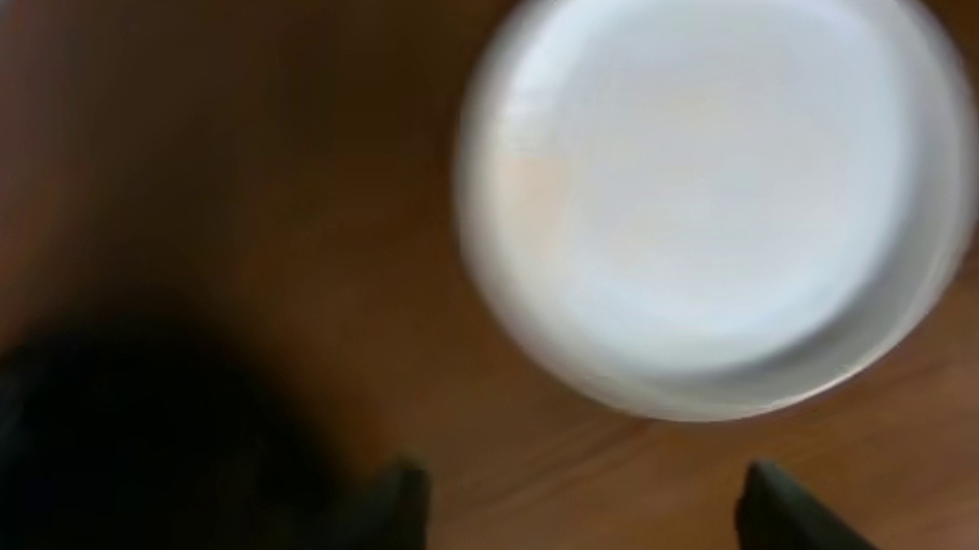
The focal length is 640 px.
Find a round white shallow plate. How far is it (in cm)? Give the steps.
Pixel: (716, 172)
Edges: (457, 171), (978, 171)
Size in the image = 978 − 457 = 521 px
Real size ≈ 22.0 cm
Distance = focal length × real size / size in the image = 640 × 22.0 / 521 = 27.0 cm
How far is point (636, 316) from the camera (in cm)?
28.1
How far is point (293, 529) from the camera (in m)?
0.361
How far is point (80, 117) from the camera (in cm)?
37.9
